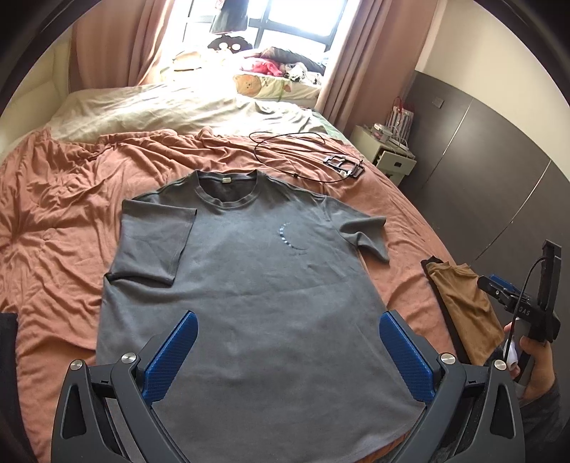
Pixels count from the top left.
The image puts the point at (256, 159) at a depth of 67.2 cm.
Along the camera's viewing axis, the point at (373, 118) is 151.5 cm out.
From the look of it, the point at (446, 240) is 133.4 cm from the camera.
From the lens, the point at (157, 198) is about 48.5 cm away.
